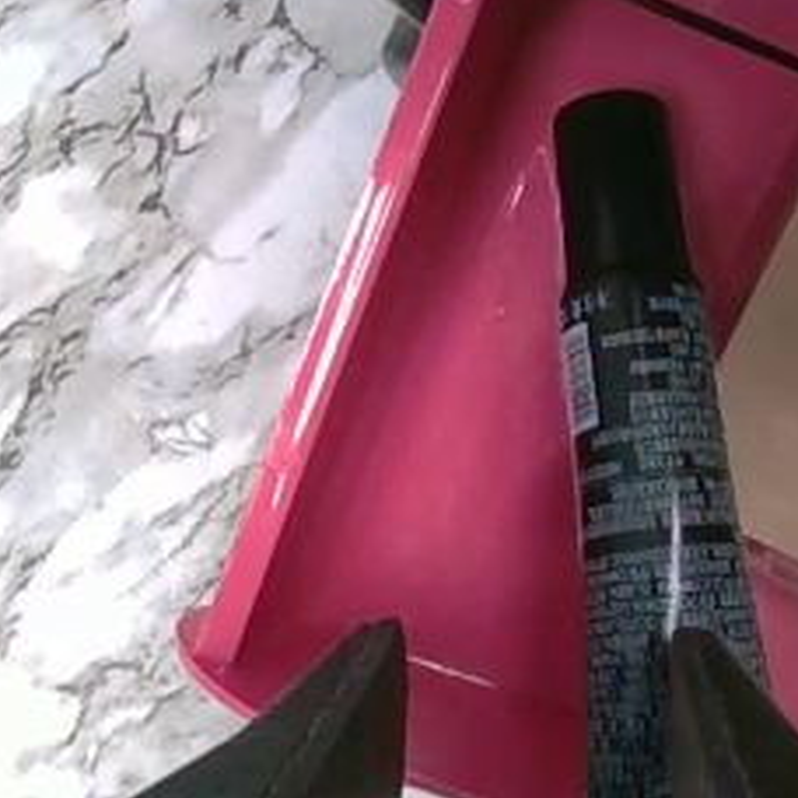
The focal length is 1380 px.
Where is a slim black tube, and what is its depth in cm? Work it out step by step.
Pixel: (663, 544)
Edges: (579, 494), (733, 489)
Size in the image = sqrt((733 - 579)**2 + (494 - 489)**2) = 154 px
Physical size ~ 1.8 cm
Distance = focal length * physical size / size in the image = 1380 * 1.8 / 154 = 16.1 cm
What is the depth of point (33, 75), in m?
0.251
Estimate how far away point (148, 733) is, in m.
0.260
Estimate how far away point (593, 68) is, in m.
0.182
